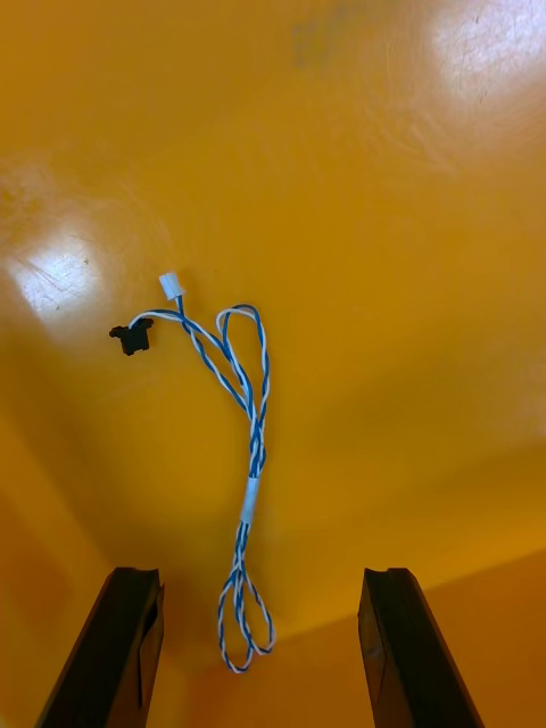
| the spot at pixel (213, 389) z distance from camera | 16 centimetres. |
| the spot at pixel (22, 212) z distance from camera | 15 centimetres. |
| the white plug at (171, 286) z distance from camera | 14 centimetres. |
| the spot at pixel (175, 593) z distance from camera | 19 centimetres. |
